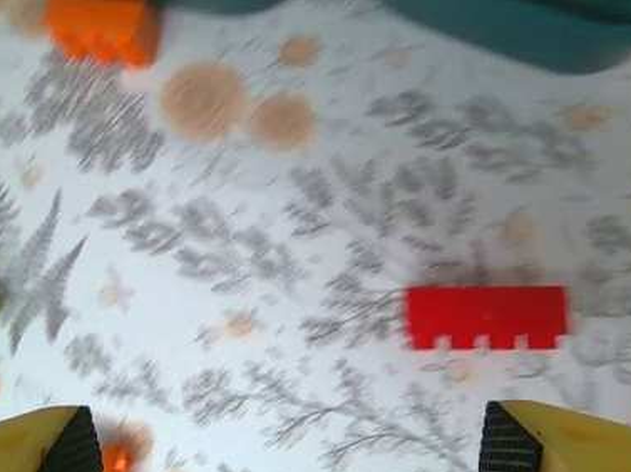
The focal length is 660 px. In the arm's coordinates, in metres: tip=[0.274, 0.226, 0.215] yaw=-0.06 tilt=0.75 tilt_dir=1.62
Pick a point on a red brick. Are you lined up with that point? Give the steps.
Red brick: at (486, 317)
Going straight down, the gripper lands at: (334, 406)
Gap right in the picture ≈ 0.062 m
Gap up in the picture ≈ 0.033 m
Picture right, in the arm's axes = (cos(yaw), sin(yaw)) = (cos(-0.06), sin(-0.06)) = (0.998, -0.060)
Picture up, in the arm's axes = (-sin(yaw), cos(yaw)) = (0.060, 0.998)
Move = gap right × picture right + gap up × picture up = 0.062 × (0.998, -0.060) + 0.033 × (0.060, 0.998) = (0.064, 0.029) m
Goal = tip + move = (0.274, 0.226) + (0.064, 0.029) = (0.338, 0.255) m
Distance to move = √(0.064² + 0.029²) = 0.070 m
Lined up (within 0.02 m)? 0.070 ≥ 0.02, so no
